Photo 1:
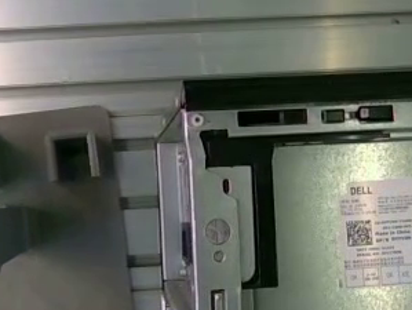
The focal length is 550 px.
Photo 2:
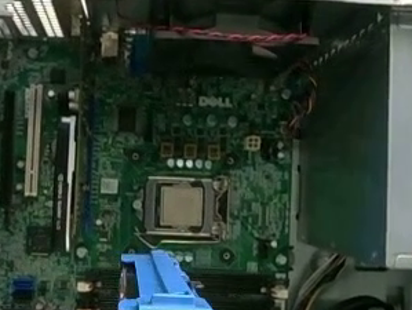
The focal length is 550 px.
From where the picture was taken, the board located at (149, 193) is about 42.0 cm away.
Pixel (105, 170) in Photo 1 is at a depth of 36.2 cm.
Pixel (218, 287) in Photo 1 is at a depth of 20.0 cm.
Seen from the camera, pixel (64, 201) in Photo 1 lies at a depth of 35.5 cm.
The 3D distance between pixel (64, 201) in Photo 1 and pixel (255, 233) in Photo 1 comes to 18.7 cm.
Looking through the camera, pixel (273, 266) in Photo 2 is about 43.5 cm away.
